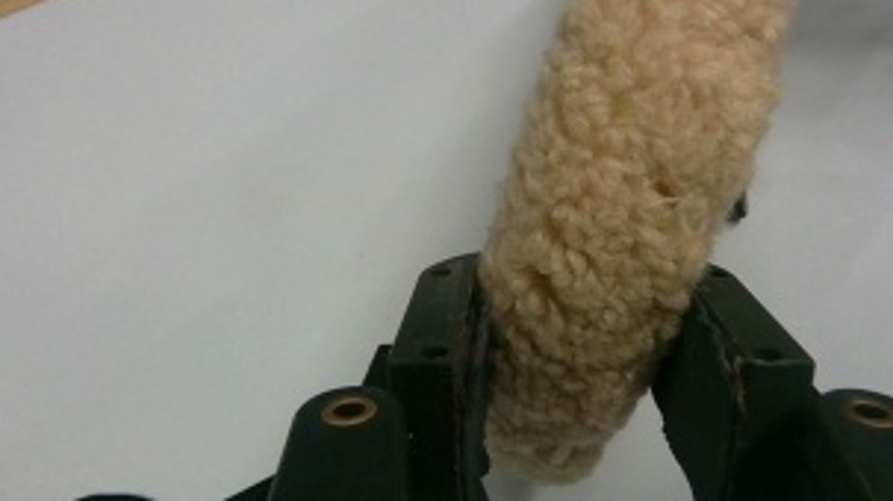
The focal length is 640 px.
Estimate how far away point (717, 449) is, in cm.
8.1
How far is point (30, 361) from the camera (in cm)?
19.2
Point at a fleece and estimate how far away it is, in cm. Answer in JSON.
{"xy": [626, 231], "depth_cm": 8.7}
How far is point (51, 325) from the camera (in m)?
0.200
